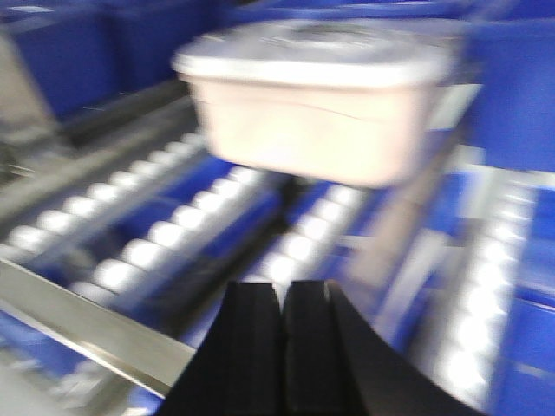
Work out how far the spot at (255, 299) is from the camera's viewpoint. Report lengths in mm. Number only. 107
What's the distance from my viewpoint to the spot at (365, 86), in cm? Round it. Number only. 41
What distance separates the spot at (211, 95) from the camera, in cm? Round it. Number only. 50
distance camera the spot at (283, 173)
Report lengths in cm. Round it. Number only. 57
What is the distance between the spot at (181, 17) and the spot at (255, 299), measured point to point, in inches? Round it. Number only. 32
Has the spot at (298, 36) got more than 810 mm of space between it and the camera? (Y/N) N.
